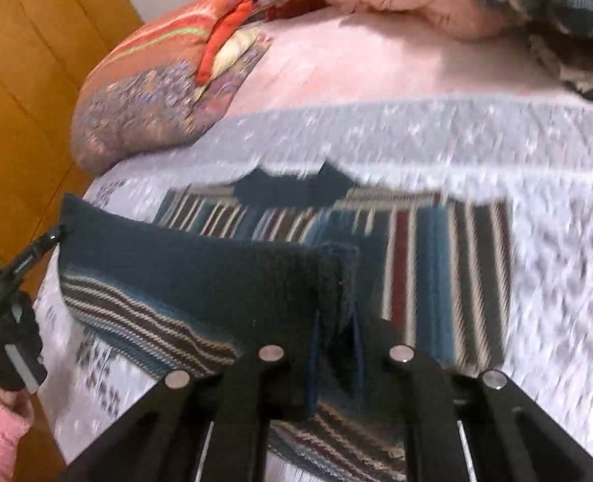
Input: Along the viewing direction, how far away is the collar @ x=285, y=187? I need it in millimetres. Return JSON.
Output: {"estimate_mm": 421}
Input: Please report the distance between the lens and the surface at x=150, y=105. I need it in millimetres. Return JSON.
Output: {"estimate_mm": 540}
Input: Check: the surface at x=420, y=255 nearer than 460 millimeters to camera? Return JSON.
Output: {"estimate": true}
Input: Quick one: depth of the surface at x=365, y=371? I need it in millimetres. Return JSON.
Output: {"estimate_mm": 78}
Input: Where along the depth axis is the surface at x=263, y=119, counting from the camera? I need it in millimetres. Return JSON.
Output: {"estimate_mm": 556}
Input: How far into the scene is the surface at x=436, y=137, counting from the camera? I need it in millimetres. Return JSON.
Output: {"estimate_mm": 367}
